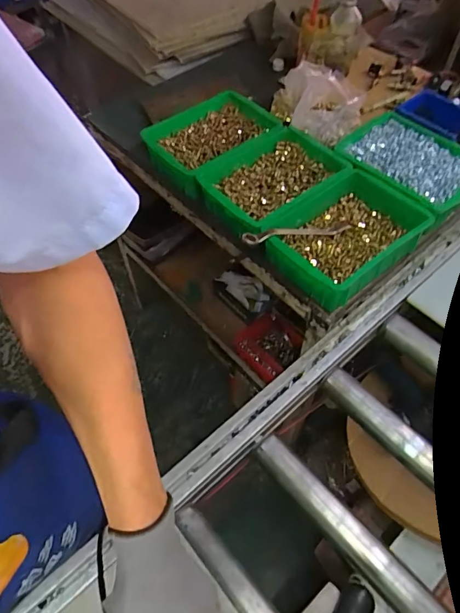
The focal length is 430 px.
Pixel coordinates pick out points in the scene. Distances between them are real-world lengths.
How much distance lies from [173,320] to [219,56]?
853 millimetres

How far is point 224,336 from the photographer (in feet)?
3.675

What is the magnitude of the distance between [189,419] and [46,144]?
1.315 metres

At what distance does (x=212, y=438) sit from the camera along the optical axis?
59.2 cm

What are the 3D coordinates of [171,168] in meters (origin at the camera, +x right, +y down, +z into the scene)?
(-0.112, -0.264, 0.818)

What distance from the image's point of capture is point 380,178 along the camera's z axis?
30.00 inches

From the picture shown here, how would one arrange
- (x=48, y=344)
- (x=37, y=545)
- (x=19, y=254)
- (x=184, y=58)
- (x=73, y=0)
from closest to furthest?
(x=19, y=254) < (x=48, y=344) < (x=37, y=545) < (x=184, y=58) < (x=73, y=0)

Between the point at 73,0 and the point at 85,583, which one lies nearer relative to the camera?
the point at 85,583

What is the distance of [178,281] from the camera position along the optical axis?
1.248m

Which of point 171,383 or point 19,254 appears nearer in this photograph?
point 19,254

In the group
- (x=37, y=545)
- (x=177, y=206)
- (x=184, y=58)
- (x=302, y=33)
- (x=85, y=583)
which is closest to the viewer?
(x=37, y=545)

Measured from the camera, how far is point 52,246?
253mm

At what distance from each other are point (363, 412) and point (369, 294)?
0.671ft

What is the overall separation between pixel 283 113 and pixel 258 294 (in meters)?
0.445

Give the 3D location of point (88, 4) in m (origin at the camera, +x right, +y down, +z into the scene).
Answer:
(-0.430, -0.918, 1.298)

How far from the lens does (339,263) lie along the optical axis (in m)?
0.715

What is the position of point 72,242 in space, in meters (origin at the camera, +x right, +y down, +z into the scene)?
(-0.095, -0.039, 0.258)

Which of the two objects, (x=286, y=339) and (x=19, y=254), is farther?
(x=286, y=339)

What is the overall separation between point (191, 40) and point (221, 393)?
1.050 m

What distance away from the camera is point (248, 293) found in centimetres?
114.6

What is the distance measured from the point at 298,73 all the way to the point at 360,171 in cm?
31.2

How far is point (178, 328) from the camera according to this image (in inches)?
60.94

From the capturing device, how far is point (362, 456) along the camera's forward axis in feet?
2.642
